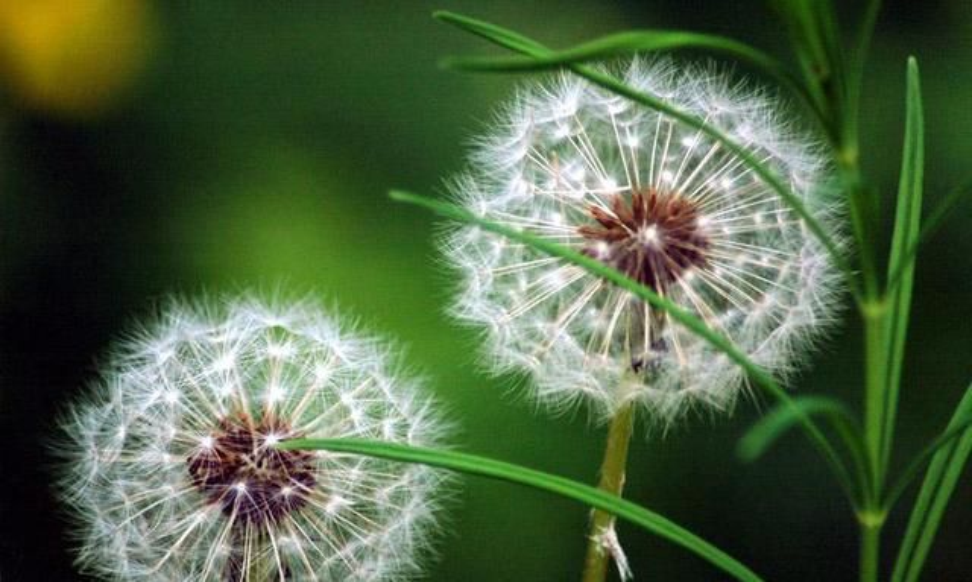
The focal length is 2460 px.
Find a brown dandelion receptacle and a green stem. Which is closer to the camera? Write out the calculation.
Brown dandelion receptacle: at (251, 471), depth ≈ 30.6 cm
Green stem: at (875, 389), depth ≈ 24.6 cm
Compare the depths: 24.6 < 30.6
Answer: green stem
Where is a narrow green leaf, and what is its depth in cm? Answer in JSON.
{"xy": [658, 304], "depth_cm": 24.3}
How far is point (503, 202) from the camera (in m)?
0.34
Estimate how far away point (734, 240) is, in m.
0.33
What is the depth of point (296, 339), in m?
0.34
